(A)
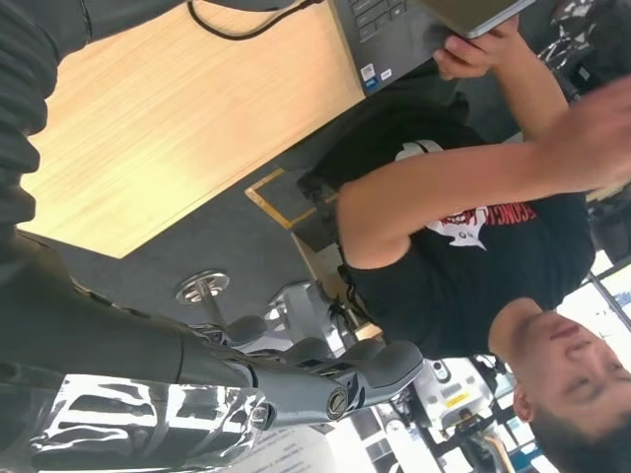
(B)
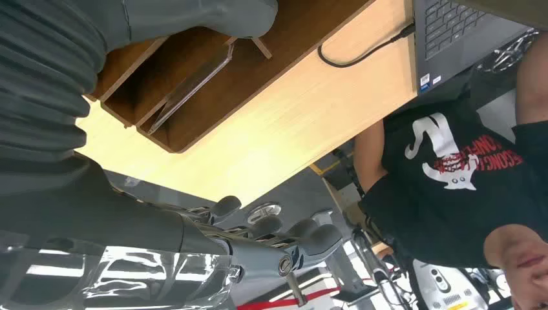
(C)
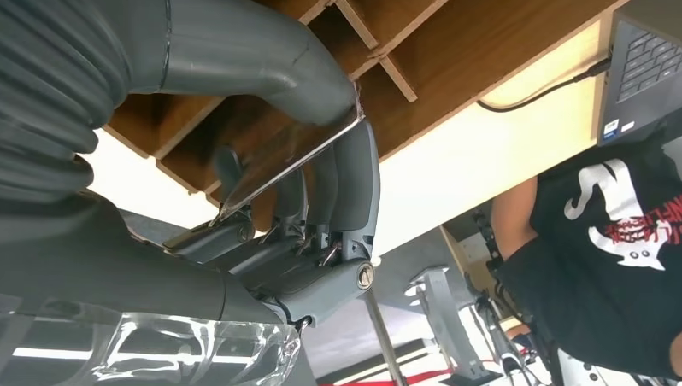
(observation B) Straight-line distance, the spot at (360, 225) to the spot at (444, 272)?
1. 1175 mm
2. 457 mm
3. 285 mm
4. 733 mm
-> 4
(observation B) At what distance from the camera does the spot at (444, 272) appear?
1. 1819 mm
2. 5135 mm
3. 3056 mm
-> 1
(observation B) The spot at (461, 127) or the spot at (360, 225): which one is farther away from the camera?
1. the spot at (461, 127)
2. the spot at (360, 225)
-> 2
